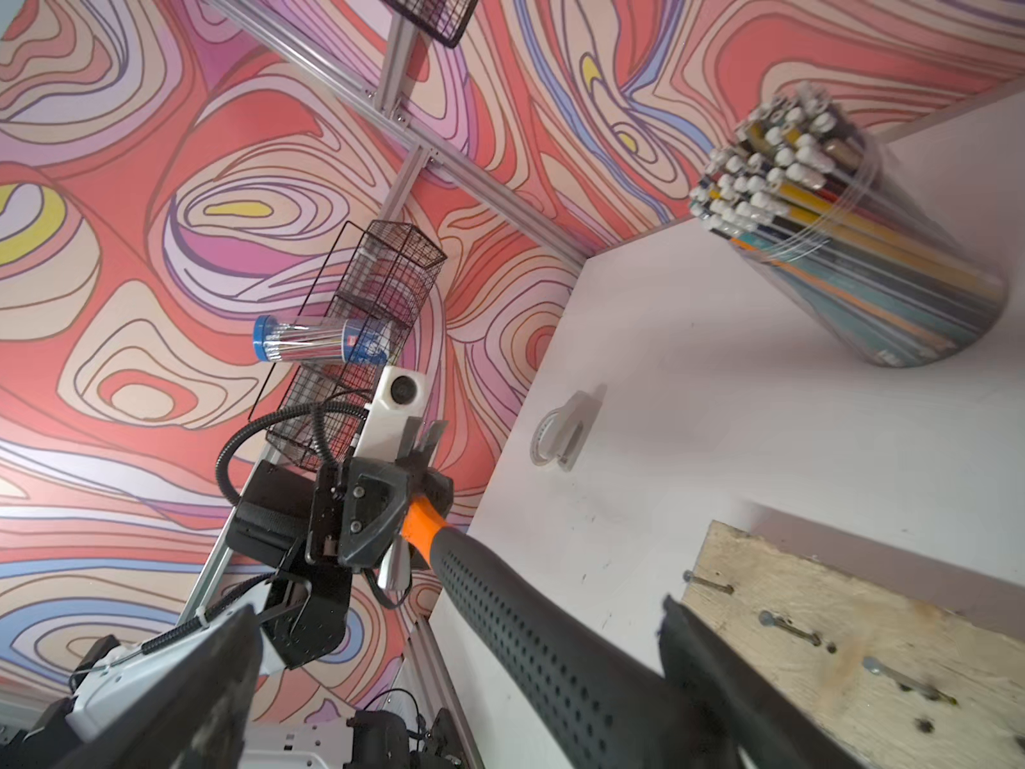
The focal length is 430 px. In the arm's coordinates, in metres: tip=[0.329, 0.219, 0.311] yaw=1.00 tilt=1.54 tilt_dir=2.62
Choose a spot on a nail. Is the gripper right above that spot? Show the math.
Nail: at (909, 684)
Going straight down, the gripper lands at: (507, 648)
Offset right in the picture: about 0.017 m
Offset up in the picture: about 0.059 m (as if seen from straight overhead; perspective puts the point's pixel below the landing spot)
Picture right, in the arm's axes = (cos(yaw), sin(yaw)) = (cos(1.00), sin(1.00)) = (0.540, 0.841)
Picture up, in the arm's axes = (-sin(yaw), cos(yaw)) = (-0.841, 0.540)
Move = offset right * picture right + offset up * picture up = 0.017 * (0.540, 0.841) + 0.059 * (-0.841, 0.540) = (-0.040, 0.046) m
Goal = tip + move = (0.329, 0.219) + (-0.040, 0.046) = (0.289, 0.265) m
Distance to move = sqrt((-0.040)^2 + 0.046^2) = 0.061 m
Lined up (within 0.02 m)? 0.061 >= 0.02, so no
